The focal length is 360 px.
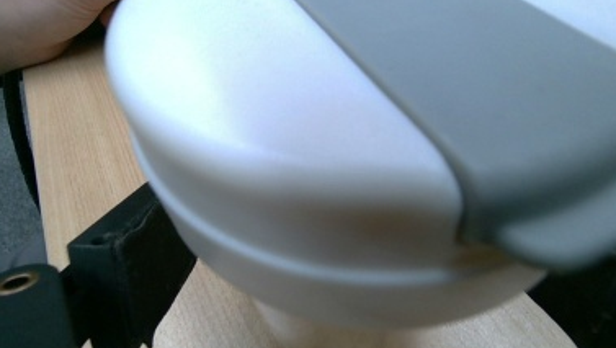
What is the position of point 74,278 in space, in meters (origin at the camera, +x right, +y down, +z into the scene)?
(-0.042, 0.019, 0.064)

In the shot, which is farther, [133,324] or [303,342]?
[303,342]

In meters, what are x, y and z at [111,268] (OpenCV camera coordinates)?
(-0.034, 0.017, 0.063)

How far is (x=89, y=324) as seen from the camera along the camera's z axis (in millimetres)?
66

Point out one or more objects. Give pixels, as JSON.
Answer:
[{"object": "cup", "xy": [316, 169]}]

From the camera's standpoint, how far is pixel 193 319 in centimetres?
13.9

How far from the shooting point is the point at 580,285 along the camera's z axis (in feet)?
0.218

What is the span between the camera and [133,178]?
187mm

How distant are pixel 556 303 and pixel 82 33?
32.7 cm

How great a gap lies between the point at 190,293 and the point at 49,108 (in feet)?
0.548

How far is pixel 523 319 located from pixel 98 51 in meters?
0.307

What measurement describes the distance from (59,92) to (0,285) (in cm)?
22.2

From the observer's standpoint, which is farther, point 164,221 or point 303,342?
point 303,342

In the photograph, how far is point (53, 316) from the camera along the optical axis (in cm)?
5.4

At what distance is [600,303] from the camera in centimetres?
6.3

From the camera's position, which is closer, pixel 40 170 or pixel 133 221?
pixel 133 221

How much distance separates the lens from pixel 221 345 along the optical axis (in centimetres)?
13.2

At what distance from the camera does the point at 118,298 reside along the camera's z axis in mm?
64
